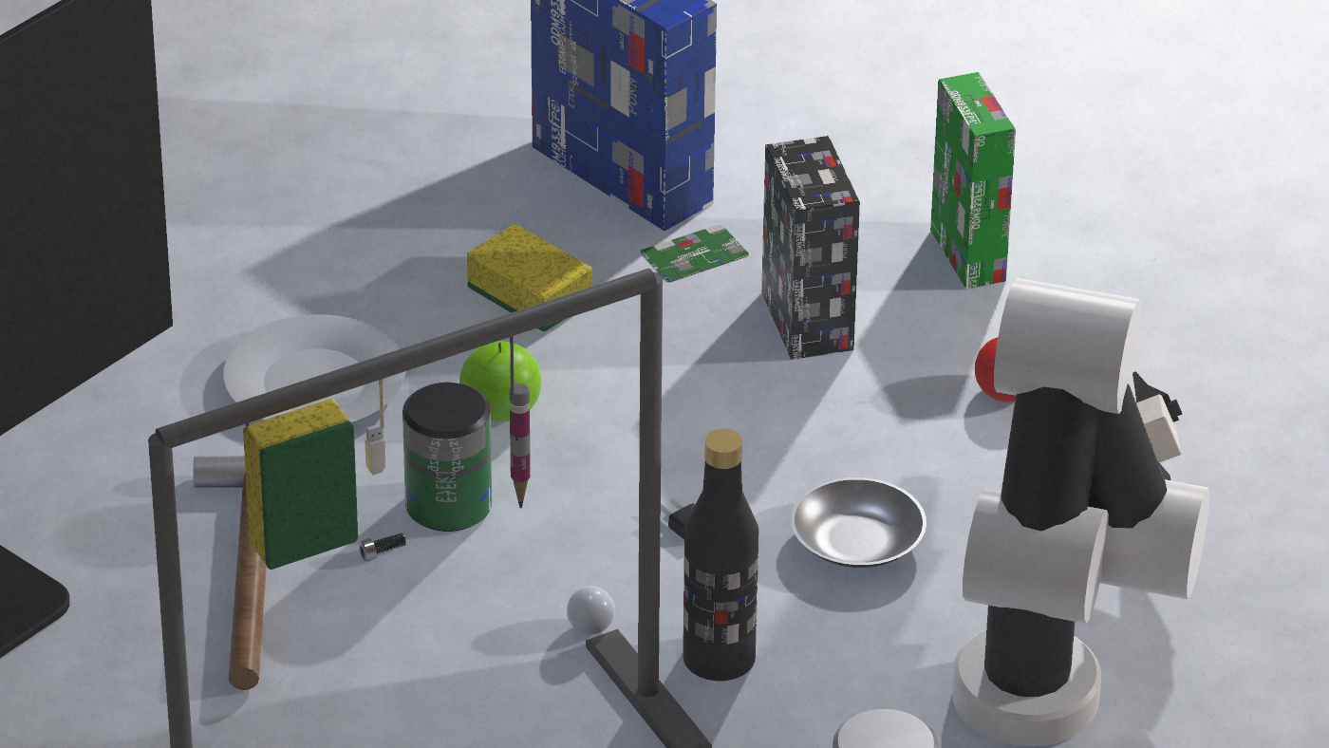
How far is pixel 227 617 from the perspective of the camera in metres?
4.189

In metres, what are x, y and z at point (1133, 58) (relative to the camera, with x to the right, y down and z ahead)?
(0.451, -0.303, 4.834)

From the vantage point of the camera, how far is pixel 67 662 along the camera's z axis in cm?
414.4

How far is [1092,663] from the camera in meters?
4.101

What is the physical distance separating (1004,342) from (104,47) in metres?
0.761

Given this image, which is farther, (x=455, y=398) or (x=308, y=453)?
(x=455, y=398)

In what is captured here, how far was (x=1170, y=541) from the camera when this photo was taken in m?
4.025

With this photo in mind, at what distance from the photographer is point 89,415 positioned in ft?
14.424

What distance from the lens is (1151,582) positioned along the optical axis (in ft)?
13.276

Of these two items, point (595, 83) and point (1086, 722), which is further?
point (595, 83)

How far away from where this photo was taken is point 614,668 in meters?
4.126

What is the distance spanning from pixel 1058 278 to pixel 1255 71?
388 mm

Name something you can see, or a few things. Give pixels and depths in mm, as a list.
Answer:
- USB stick (375,449): 3795 mm
- sponge (301,483): 3732 mm

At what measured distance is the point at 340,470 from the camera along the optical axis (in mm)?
3743

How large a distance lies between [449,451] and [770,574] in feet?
0.950

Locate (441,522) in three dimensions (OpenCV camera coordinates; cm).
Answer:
(-18.9, 12.6, 426.7)

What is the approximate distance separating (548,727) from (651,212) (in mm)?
688
